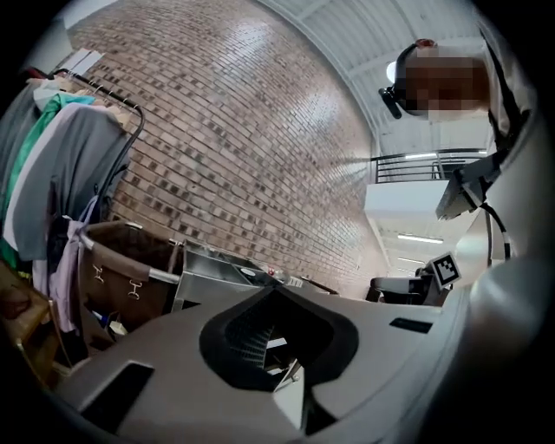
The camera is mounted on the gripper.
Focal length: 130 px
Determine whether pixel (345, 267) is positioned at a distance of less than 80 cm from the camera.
no
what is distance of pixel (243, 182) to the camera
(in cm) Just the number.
85.2
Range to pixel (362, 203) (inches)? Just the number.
84.2
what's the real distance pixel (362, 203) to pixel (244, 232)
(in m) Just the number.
2.236
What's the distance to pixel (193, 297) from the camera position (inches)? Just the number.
10.6
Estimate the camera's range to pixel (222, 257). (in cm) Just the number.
63.8
